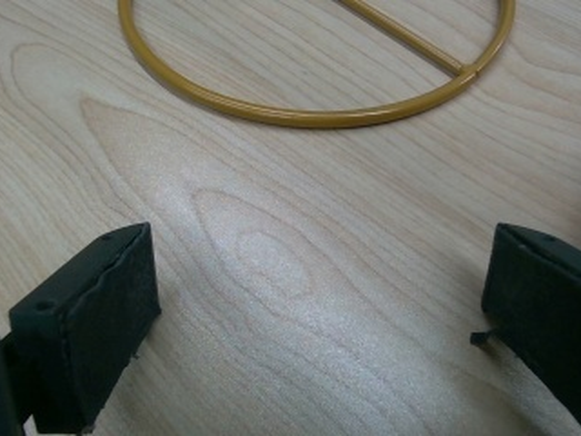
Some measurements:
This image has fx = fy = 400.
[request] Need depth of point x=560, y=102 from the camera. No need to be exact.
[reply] Depth: 13 centimetres.
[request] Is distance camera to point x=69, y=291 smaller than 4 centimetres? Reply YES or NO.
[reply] NO
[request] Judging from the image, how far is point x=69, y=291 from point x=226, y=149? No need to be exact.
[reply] Approximately 7 centimetres.
